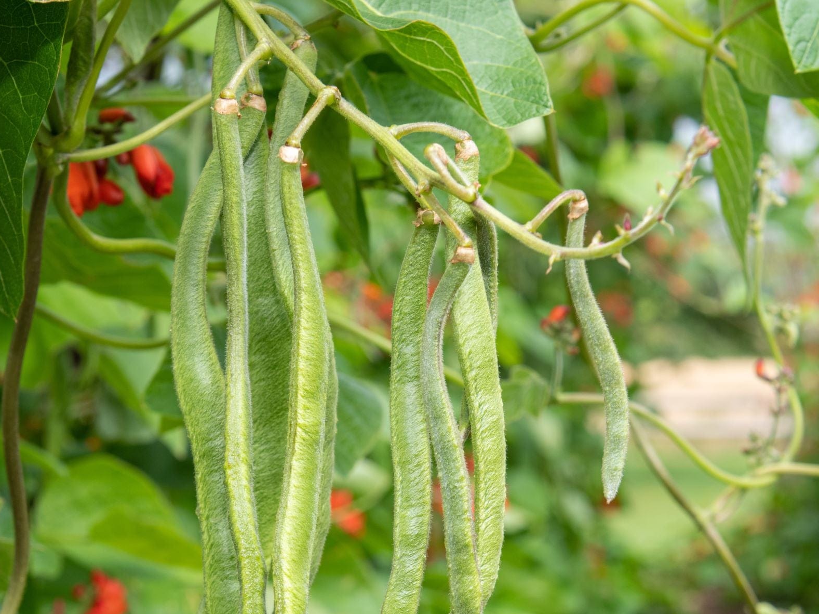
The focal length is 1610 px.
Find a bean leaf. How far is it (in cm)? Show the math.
Position in the image: (731, 150)
Endpoints: (714, 60), (744, 261)
Span in the image = √((744 − 714)² + (261 − 60)²) = 203 px
True span ≈ 7.6 cm
Distance = focal length × true span ÷ span in the image = 1610 × 7.6 ÷ 203 = 60.3 cm
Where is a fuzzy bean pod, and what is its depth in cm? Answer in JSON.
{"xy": [405, 515], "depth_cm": 41.7}
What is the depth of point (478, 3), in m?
0.48
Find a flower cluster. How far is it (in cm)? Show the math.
Position in the image: (96, 171)
Endpoints: (66, 195), (158, 150)
Span in the image = √((158 − 66)² + (195 − 150)²) = 102 px
True span ≈ 3.8 cm
Distance = focal length × true span ÷ span in the image = 1610 × 3.8 ÷ 102 = 60.0 cm
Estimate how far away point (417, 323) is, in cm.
42.4
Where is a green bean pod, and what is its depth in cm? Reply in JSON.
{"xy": [210, 468], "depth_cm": 43.1}
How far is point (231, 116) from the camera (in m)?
0.43
